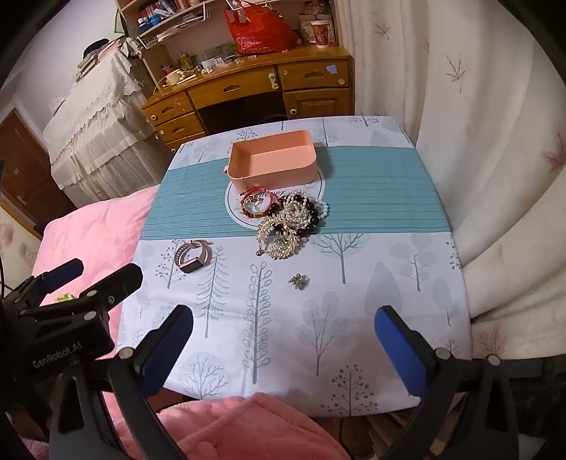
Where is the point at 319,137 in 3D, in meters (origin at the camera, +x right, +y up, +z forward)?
(0.085, 0.258, 0.475)

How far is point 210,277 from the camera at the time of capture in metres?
0.357

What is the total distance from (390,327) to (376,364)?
0.688 ft

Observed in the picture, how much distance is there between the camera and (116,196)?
1.393 metres

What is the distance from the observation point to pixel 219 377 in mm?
275

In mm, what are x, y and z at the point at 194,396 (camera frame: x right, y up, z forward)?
(-144, -245, 263)

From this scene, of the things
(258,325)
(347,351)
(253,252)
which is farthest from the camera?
(253,252)

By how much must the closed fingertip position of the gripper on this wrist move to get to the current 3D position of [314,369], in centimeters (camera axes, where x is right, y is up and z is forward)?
(4.1, -13.7, 13.1)

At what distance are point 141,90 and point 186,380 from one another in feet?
5.144

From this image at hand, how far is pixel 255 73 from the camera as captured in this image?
791mm

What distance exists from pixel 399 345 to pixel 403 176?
398 mm

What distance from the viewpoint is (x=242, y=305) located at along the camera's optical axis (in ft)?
1.062

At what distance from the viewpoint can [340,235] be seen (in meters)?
0.347

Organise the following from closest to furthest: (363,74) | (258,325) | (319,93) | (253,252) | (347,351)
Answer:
(347,351) → (258,325) → (253,252) → (363,74) → (319,93)

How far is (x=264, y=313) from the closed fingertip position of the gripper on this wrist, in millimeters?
197

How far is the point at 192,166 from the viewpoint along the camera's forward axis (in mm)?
521

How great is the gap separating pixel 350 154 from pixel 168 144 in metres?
1.260

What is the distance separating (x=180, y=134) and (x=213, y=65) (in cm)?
48.2

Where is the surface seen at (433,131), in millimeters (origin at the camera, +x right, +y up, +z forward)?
(304, 227, 317)

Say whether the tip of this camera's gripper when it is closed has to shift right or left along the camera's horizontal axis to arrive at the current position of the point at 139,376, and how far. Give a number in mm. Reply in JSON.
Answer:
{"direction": "left", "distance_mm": 57}

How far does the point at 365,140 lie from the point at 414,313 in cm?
38.9

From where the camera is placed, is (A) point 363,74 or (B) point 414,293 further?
(A) point 363,74

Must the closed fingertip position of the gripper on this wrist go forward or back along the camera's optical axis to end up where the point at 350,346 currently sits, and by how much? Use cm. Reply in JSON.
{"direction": "forward", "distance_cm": 13.6}

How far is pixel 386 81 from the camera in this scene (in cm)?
49.1

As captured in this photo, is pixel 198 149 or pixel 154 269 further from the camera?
pixel 198 149

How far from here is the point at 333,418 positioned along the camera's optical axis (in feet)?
0.726
